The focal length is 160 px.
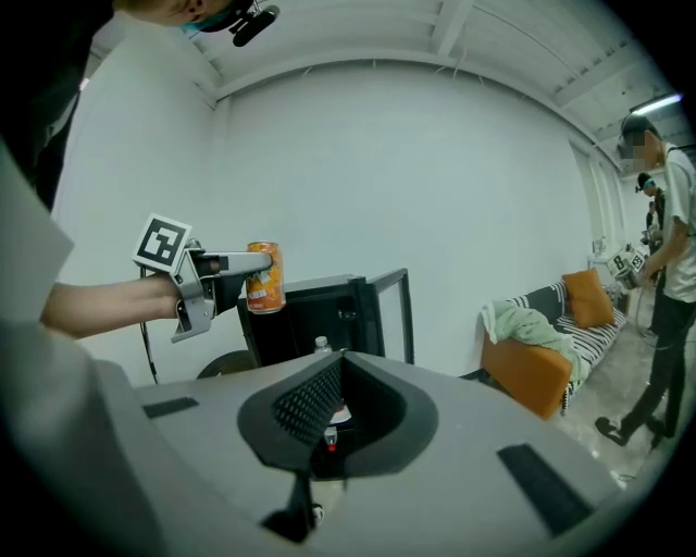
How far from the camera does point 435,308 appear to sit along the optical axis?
98.8 centimetres

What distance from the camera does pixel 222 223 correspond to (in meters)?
0.998

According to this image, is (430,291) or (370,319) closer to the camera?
(370,319)

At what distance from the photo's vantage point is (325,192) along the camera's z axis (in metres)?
0.962

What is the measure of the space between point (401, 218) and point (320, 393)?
1.032m

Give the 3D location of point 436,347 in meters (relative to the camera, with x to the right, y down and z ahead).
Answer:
(0.641, 0.510, 1.012)

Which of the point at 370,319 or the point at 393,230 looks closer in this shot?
the point at 370,319

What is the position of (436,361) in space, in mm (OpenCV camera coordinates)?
(663, 630, 1023)

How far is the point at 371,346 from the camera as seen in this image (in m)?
0.428

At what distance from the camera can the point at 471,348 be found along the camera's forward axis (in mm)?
998

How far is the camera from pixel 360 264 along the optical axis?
0.994 m

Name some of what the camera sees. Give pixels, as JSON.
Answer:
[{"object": "fridge", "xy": [317, 317]}, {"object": "person", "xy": [669, 273]}]

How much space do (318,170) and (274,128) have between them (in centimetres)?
53.3

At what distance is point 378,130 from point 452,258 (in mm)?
997

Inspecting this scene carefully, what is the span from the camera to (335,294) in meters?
0.450

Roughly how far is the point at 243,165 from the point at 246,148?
153 mm

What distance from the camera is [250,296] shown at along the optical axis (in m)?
0.243

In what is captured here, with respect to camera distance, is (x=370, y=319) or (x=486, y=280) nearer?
(x=370, y=319)
